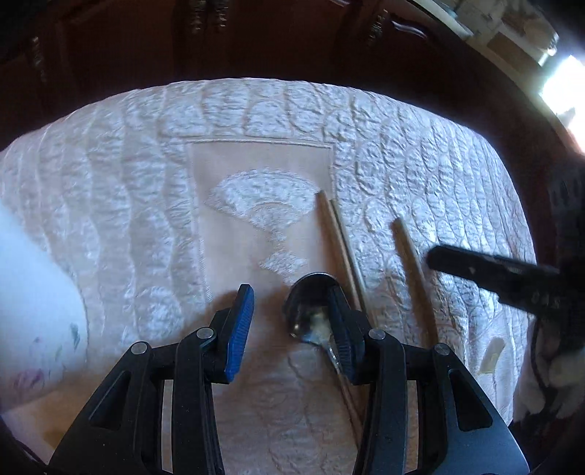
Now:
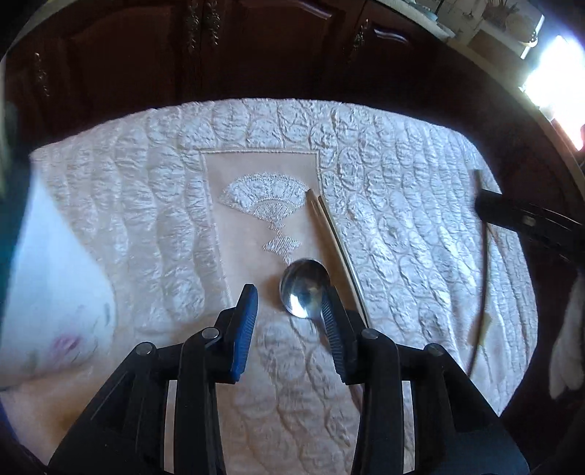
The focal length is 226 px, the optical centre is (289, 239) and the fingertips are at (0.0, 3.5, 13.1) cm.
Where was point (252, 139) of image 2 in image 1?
[251, 126]
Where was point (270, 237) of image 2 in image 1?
[268, 252]
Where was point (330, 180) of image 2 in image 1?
[345, 181]
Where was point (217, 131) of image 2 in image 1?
[208, 115]
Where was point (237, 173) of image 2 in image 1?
[230, 168]
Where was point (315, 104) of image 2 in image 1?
[331, 89]
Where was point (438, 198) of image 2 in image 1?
[462, 208]
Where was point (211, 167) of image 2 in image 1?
[197, 159]
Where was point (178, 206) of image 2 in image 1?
[156, 208]
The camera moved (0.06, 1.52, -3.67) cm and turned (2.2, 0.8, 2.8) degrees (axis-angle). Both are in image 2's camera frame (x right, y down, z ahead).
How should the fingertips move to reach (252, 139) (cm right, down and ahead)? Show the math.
Match in image 1: (251, 126)
Lens distortion: too large to triangulate
Depth by eye ≈ 17.2 cm
Right of the camera ≈ -3.1 cm
Down from the camera ≈ -8.2 cm
Offset = (right, down, depth) - fingertips = (-3.1, -8.2, 17.2) - (0.0, 3.5, 13.1) = (-3.1, -11.7, 4.1) cm
Is that point where the fingertips would close? no
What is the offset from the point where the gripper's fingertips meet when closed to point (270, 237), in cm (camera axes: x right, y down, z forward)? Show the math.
Match in image 1: (268, 252)
Lens distortion: small
With the camera's turn undone = (268, 252) rotated by (-2.2, -0.8, -2.8) degrees = (266, 262)
Shift in y = 262 - 237 = 25 px
Pixels from centre = 262 - 239 = 23 px
Depth = (focal length × move down - pixels from centre × move ahead) / shift = (226 × 1.52 - 23 × (-3.67)) / 25 = (343.52 - (-84.41)) / 25 = 427.93 / 25 = 17.1 cm
Right of the camera = (x - centre x) × depth / focal length = (270 - 289) × 17.1 / 226 = -1.4 cm
Down from the camera = (y - centre y) × depth / focal length = (237 - 239) × 17.1 / 226 = -0.2 cm
Offset = (right, down, depth) - fingertips = (-1.4, -0.2, 17.1) - (0.0, 3.5, 13.1) = (-1.4, -3.7, 4.0) cm
Is that point where the fingertips would close? no
